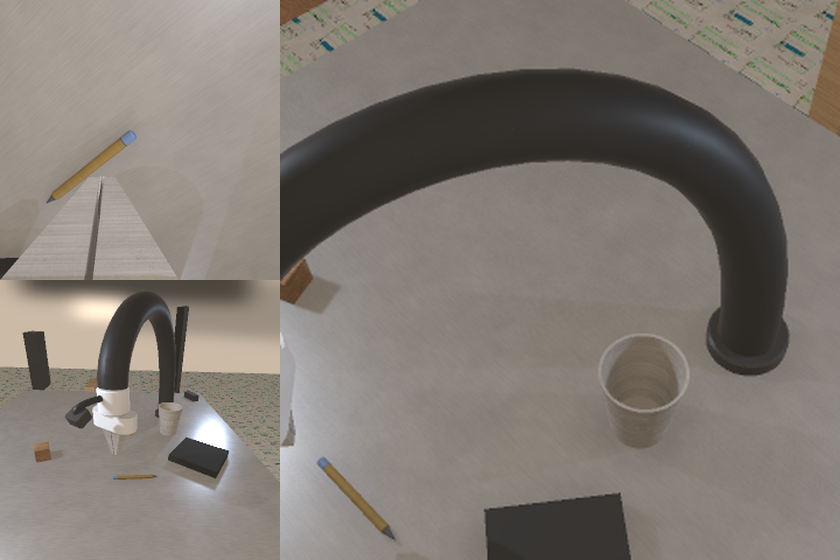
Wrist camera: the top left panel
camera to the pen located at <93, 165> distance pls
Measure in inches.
Around 9.1in.
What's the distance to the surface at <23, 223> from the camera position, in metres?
Around 0.271m.
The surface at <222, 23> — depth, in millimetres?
Roughly 193mm.
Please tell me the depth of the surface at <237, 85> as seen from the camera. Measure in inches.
Maybe 8.4in.
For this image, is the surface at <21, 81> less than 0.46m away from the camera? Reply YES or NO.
YES.
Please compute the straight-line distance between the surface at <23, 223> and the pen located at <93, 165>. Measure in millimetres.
That's roughly 122mm.
